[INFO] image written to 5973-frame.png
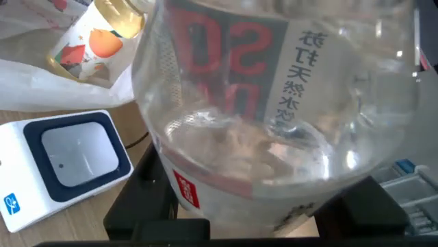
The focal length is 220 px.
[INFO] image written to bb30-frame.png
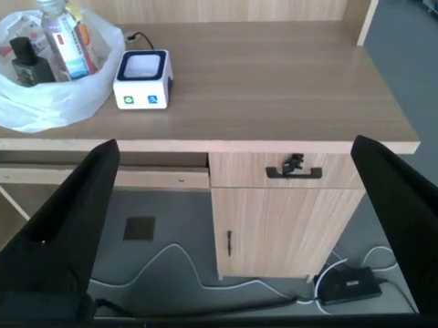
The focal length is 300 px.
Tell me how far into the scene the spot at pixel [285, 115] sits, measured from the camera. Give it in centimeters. 54.3
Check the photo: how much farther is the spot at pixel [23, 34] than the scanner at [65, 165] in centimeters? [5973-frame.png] 7.1
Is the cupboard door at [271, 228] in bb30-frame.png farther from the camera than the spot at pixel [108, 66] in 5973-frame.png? Yes.
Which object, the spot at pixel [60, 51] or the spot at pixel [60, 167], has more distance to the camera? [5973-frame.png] spot at pixel [60, 51]
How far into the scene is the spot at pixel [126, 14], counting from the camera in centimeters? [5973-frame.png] 27.7
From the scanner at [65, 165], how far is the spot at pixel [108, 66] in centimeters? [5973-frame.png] 15.6
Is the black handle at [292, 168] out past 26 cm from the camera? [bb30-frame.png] Yes.
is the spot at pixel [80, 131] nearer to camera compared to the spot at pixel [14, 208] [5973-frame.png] No.
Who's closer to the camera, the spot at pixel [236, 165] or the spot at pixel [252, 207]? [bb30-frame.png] spot at pixel [236, 165]
